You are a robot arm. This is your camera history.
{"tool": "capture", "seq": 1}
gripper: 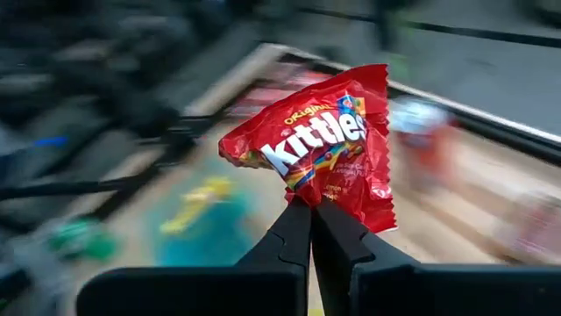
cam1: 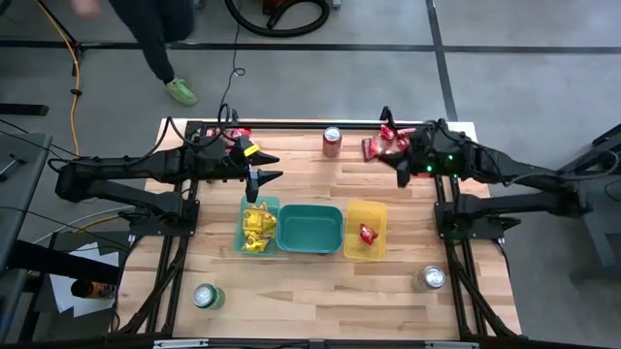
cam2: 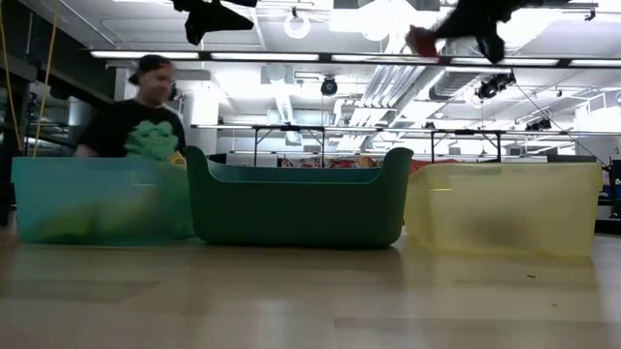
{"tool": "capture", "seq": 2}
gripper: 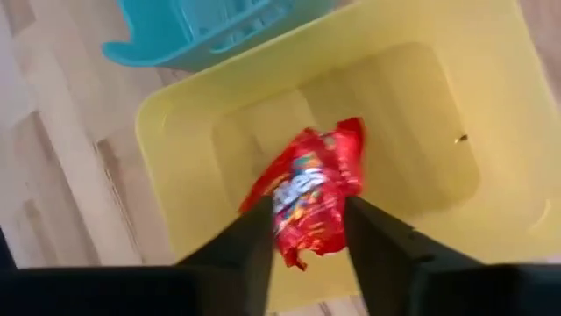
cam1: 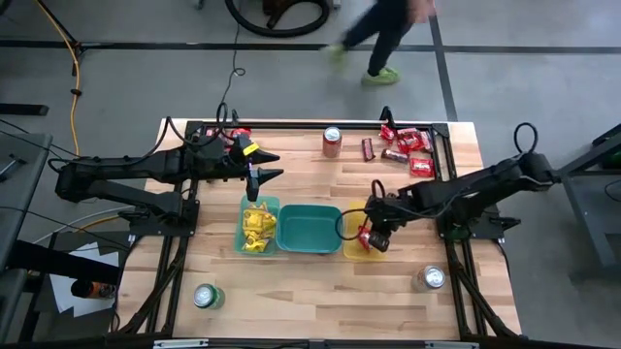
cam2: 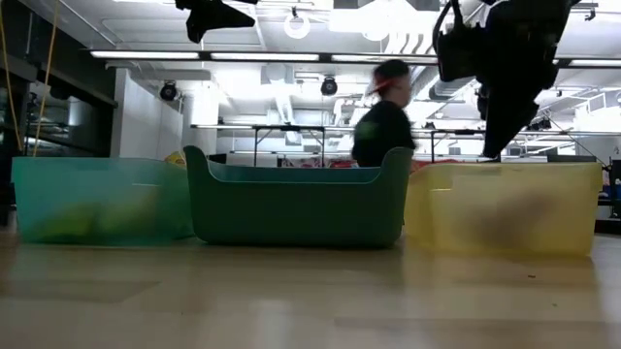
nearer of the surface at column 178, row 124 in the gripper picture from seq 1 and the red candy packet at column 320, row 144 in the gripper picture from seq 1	The red candy packet at column 320, row 144 in the gripper picture from seq 1
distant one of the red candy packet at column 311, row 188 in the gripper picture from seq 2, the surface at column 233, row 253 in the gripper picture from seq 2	The red candy packet at column 311, row 188 in the gripper picture from seq 2
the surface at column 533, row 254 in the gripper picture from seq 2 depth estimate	171 mm
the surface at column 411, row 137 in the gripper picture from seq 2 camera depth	184 mm
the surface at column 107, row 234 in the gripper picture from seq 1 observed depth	580 mm
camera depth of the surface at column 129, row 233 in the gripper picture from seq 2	239 mm
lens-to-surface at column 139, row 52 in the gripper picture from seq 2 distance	156 mm
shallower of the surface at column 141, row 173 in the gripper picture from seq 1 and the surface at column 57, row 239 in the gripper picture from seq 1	The surface at column 57, row 239 in the gripper picture from seq 1
